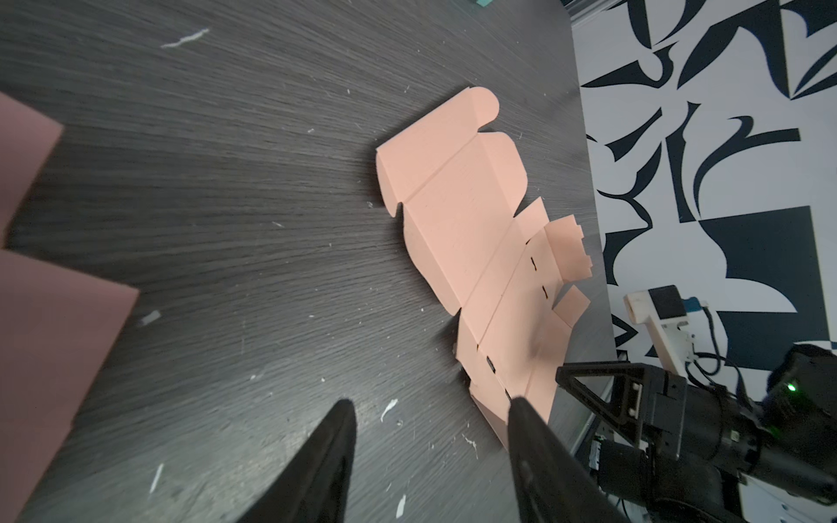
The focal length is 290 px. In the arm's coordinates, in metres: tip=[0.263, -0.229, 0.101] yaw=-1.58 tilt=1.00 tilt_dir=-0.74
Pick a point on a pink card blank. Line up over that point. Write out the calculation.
Pink card blank: pixel (495, 262)
Spot straight below the gripper: (303, 379)
Offset right in the picture ~ 0.192 m
Offset up in the picture ~ 0.082 m
Picture right, in the arm's axes = (cos(yaw), sin(yaw)) = (cos(-1.58), sin(-1.58)) = (-0.009, -1.000)
Picture up, in the arm's axes = (-sin(yaw), cos(yaw)) = (1.000, -0.009)
Move = offset right * picture right + offset up * picture up = 0.192 * (-0.009, -1.000) + 0.082 * (1.000, -0.009) = (0.080, -0.193) m
New position = tip + move = (0.263, -0.229) + (0.080, -0.193) = (0.343, -0.422) m
Length of the move = sqrt(0.080**2 + (-0.193)**2) = 0.209 m
Lined up before the move (within 0.02 m)? 0.209 >= 0.02, so no
